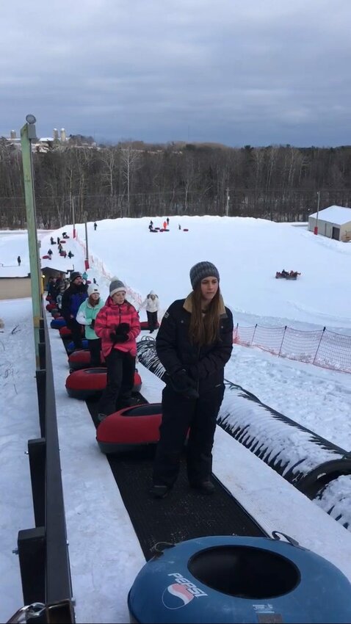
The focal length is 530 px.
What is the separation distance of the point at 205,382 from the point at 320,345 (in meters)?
13.6

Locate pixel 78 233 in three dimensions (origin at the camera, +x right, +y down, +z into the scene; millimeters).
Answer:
(-9412, -7623, 51812)

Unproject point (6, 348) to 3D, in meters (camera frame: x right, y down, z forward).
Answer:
(-4.65, 1.00, 14.59)

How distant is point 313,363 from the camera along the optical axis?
1405 cm

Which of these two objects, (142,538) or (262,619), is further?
(142,538)

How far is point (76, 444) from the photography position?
502 centimetres

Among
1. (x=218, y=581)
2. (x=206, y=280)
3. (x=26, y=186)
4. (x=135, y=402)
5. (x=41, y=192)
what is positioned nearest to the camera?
(x=218, y=581)

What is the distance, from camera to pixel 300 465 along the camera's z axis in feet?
14.4

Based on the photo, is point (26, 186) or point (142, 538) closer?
point (142, 538)

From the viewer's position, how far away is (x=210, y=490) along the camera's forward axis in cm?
389

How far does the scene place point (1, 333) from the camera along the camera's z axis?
57.3 feet

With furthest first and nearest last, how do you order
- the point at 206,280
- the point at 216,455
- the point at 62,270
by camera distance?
the point at 62,270 → the point at 216,455 → the point at 206,280

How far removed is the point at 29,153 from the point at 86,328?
3.25 m

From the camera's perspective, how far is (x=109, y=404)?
5273mm

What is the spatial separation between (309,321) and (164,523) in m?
18.6

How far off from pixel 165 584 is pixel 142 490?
162 centimetres

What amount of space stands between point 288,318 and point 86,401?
1653 cm

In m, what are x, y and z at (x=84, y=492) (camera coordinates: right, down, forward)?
(-0.69, 1.37, 4.03)

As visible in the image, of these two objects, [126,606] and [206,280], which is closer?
[126,606]

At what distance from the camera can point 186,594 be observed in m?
2.30

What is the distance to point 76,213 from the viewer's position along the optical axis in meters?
76.2

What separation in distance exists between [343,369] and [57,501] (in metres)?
11.7

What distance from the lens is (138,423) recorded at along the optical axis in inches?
177
